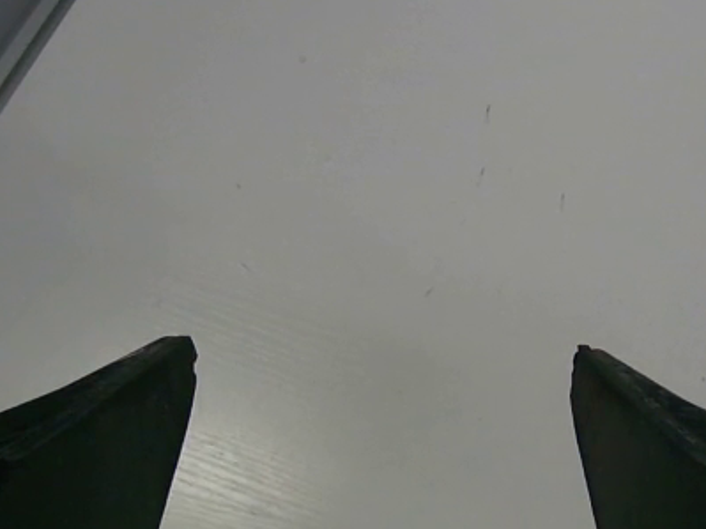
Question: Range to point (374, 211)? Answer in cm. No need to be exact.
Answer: 47 centimetres

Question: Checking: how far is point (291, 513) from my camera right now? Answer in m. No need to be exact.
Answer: 0.38 metres

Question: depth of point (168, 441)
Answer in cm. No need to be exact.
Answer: 14 centimetres

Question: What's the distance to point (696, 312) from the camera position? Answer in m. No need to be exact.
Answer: 0.48 metres

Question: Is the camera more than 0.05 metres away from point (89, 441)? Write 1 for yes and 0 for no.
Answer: 1

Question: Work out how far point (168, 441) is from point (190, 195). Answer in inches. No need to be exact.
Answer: 13 inches

